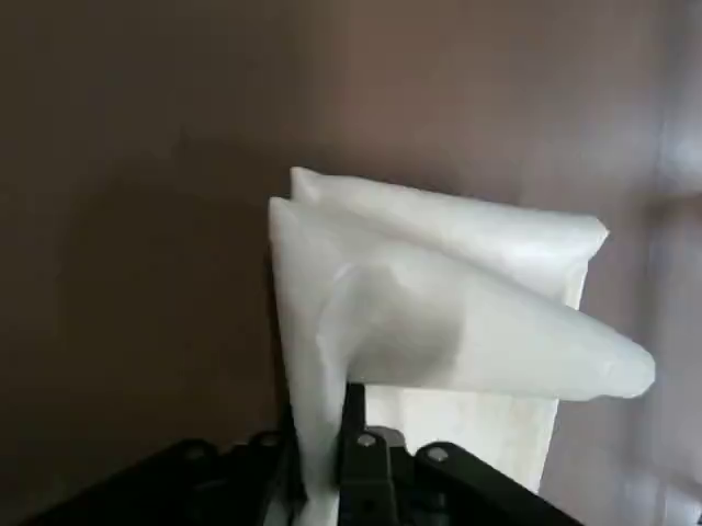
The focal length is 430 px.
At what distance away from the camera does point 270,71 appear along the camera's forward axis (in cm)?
14.9

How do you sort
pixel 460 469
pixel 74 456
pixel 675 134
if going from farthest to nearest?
pixel 675 134, pixel 74 456, pixel 460 469

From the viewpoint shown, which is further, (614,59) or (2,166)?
(614,59)

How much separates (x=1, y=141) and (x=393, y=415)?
0.525 ft

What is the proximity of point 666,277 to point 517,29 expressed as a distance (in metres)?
0.444

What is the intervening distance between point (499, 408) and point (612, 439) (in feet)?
1.120

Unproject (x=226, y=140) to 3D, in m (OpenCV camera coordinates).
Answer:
(-0.042, -0.043, 0.141)

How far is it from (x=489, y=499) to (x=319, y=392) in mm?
60

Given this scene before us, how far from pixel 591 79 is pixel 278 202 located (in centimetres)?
30.2

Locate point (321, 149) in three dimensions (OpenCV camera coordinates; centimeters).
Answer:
(-1.2, -4.7, 16.7)

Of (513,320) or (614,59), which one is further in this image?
(614,59)

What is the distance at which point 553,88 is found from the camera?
285 mm

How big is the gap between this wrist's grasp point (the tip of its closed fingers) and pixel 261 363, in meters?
0.030

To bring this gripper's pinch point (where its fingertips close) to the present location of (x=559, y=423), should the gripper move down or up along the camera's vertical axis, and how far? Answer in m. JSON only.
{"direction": "down", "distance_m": 0.080}

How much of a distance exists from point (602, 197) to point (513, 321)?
264mm

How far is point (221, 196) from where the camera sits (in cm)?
14.2

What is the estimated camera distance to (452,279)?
0.511 ft

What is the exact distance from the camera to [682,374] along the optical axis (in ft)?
2.169

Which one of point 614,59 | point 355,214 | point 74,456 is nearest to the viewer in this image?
point 74,456

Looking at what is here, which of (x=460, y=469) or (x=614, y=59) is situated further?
(x=614, y=59)

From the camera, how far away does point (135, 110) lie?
123mm

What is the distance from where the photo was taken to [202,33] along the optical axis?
132 mm

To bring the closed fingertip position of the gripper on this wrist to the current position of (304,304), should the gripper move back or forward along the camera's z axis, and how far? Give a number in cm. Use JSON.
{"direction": "back", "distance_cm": 2.0}

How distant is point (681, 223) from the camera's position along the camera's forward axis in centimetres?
55.4

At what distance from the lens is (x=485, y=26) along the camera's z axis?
228 millimetres

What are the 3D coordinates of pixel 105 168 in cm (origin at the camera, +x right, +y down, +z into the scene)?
(-7.0, -2.9, 11.9)

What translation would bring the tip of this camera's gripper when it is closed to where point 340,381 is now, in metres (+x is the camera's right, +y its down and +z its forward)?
(0.004, -0.015, -0.020)
